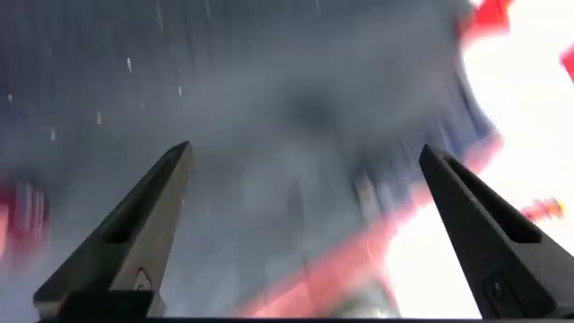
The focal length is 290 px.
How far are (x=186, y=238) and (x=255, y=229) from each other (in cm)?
7.1

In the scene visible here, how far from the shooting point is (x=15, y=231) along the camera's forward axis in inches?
10.11

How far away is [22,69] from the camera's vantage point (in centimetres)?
28.1

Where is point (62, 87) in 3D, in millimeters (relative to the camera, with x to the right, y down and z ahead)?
(-235, -87, 305)

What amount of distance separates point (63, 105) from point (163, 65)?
116 mm

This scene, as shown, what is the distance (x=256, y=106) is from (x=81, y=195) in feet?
0.733

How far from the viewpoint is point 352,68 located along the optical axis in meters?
0.436

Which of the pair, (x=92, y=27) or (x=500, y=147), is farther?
(x=500, y=147)

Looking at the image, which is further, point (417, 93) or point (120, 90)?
point (417, 93)

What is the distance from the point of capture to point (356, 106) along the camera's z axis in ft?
1.330

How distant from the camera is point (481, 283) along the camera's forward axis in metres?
0.090

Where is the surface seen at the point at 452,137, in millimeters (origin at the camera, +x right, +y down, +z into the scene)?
(228, -44, 400)

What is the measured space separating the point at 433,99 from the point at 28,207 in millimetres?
504

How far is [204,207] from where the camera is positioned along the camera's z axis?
1.048 feet

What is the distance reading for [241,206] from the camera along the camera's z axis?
324mm

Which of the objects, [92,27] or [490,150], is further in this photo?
[490,150]

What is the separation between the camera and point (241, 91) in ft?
1.286

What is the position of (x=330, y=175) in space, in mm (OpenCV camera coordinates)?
(53, 7, 353)

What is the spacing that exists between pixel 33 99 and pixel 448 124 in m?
0.502

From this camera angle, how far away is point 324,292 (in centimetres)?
30.1

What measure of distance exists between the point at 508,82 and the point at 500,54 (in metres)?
0.064

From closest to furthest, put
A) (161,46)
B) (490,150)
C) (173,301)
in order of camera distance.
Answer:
(173,301), (161,46), (490,150)

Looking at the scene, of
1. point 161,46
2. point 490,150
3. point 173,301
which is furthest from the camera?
point 490,150
